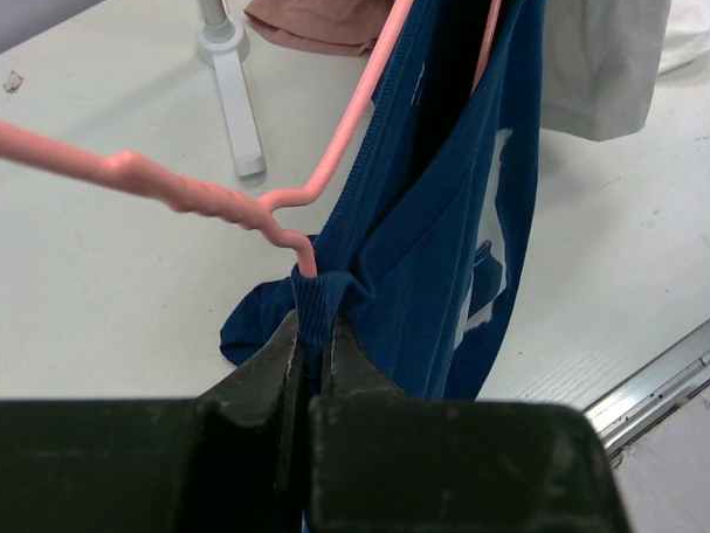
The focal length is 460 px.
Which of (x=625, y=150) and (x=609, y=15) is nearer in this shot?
(x=609, y=15)

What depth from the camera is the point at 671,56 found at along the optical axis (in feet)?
1.615

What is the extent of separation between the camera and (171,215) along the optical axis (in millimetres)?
479

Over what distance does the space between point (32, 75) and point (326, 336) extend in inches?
24.38

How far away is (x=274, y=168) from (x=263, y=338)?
0.186 m

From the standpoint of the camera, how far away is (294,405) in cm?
8.7

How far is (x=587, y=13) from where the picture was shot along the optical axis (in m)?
0.322

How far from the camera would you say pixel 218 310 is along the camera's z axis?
0.447m

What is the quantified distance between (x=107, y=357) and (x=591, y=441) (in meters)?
0.484

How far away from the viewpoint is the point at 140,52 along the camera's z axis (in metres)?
0.543

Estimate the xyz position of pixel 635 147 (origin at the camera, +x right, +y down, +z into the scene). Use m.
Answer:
(0.294, -0.124, 0.488)

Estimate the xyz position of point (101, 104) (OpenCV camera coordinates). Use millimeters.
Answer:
(-296, -189, 522)

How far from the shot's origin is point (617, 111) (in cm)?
37.5

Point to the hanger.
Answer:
[207,201]

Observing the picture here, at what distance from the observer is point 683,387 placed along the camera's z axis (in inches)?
16.44

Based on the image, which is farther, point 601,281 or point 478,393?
point 601,281

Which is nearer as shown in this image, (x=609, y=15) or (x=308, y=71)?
(x=609, y=15)

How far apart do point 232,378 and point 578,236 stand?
1.465 feet
